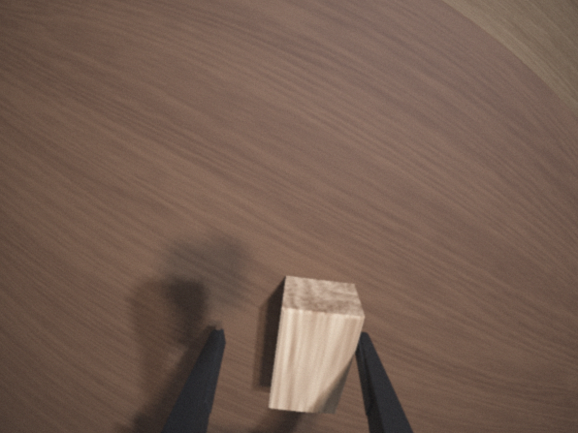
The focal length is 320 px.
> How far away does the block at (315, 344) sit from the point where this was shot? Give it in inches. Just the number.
4.5
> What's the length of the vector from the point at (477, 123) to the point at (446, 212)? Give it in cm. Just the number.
4.2
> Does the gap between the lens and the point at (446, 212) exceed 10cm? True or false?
true
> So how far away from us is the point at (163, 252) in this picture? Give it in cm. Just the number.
14.0
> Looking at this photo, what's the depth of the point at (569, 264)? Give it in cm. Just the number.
13.2
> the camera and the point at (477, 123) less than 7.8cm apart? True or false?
false
